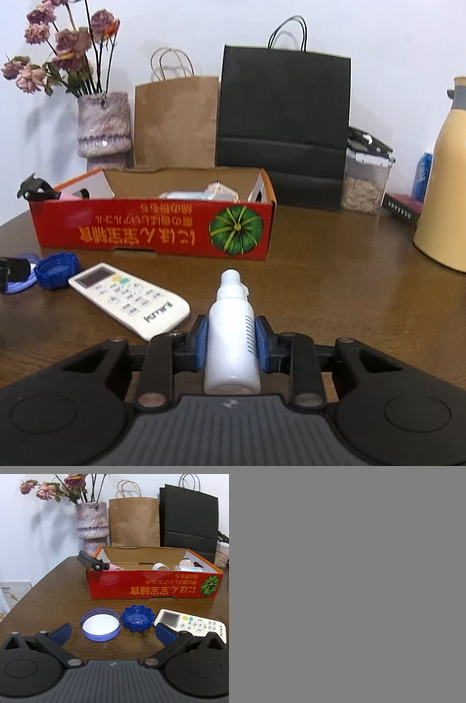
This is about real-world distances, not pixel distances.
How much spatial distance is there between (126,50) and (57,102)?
26.1 centimetres

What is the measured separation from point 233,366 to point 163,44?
68.5cm

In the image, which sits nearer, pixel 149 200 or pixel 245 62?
pixel 149 200

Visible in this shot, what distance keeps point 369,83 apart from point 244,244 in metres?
0.53

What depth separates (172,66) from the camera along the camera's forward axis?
1.765 feet

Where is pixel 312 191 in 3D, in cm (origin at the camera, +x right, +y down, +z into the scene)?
(15.6, -8.2, 50.3)

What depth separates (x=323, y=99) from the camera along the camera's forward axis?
1.436ft

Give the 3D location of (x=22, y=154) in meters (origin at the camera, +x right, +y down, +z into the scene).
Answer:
(-0.698, -0.284, 0.656)

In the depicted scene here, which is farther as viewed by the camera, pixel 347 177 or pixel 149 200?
pixel 347 177

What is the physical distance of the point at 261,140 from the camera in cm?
48.5

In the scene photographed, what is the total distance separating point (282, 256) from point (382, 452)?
0.949 feet

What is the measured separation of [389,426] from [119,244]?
318 millimetres

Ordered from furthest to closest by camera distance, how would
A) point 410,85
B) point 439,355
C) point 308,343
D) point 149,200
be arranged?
point 410,85 > point 149,200 > point 439,355 > point 308,343

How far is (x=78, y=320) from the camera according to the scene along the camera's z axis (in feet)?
0.63

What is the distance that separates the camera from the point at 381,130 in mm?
539

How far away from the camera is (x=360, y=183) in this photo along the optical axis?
49.8cm

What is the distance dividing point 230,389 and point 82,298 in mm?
190

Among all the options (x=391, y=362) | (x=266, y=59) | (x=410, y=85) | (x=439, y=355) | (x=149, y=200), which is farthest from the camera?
(x=410, y=85)

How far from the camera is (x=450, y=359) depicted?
0.15m

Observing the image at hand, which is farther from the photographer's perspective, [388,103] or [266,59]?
[388,103]

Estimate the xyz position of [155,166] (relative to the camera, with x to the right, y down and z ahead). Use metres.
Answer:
(-0.175, -0.154, 0.571)

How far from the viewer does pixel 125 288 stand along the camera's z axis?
20.7 cm

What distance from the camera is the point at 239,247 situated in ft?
0.97
